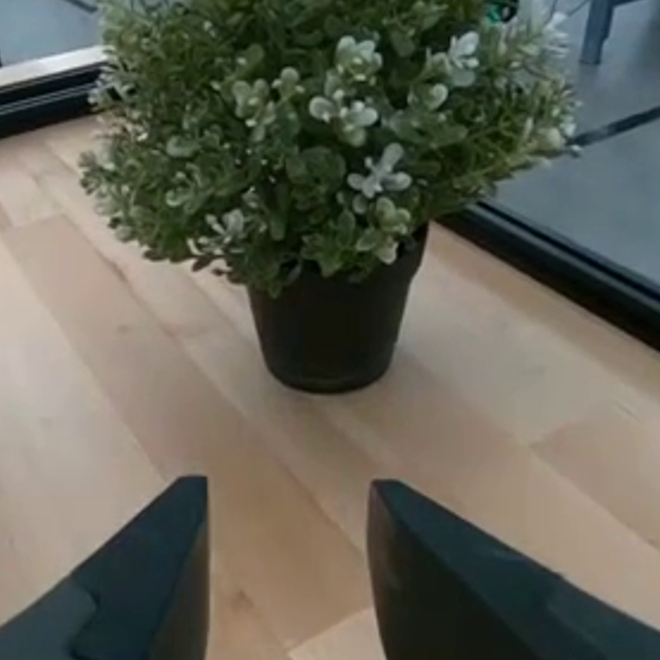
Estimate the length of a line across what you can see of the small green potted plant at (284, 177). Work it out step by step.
Actual size ≈ 16.6 cm
Opposite edges: (82, 177), (511, 177)
Size in pixels = 511 - 82 = 429 px
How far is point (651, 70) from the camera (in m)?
2.971
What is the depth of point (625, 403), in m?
0.346
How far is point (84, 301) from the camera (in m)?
0.450
